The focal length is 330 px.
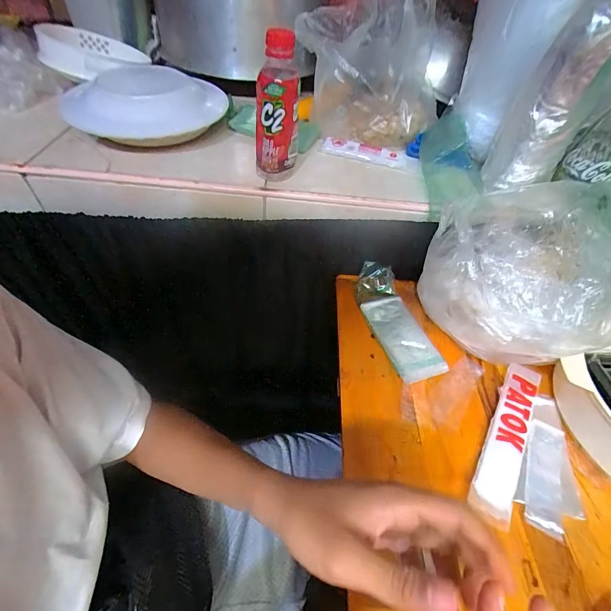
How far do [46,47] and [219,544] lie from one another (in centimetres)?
75.5

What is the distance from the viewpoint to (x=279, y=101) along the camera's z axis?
36.6cm

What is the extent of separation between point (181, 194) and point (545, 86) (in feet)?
1.413

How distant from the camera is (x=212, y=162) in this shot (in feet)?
1.562

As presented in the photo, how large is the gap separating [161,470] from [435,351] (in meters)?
0.356

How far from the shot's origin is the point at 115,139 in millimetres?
453

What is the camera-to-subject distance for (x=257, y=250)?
0.456 m

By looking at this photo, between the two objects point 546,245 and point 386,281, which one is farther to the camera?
point 386,281

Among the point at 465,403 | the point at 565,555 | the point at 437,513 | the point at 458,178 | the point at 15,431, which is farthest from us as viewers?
the point at 458,178

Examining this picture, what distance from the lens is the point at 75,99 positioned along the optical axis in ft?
1.611

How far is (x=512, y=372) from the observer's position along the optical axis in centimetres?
42.2

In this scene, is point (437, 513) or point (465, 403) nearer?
point (437, 513)

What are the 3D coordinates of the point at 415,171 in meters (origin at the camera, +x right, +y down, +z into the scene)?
(0.162, -0.198, 0.492)

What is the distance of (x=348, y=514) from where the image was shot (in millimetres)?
205

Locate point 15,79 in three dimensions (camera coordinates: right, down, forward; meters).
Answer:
(-0.424, -0.331, 0.489)

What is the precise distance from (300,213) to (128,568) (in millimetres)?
422

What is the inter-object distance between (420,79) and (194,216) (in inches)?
14.62

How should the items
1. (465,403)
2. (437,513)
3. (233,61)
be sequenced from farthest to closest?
(233,61)
(465,403)
(437,513)

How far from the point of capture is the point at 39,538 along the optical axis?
10.20 inches

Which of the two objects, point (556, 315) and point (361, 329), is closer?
point (556, 315)

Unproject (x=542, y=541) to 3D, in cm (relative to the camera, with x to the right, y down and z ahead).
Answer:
(22.6, 22.5, 31.9)

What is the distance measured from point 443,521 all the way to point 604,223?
15.03 inches

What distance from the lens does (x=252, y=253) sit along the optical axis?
1.500 ft
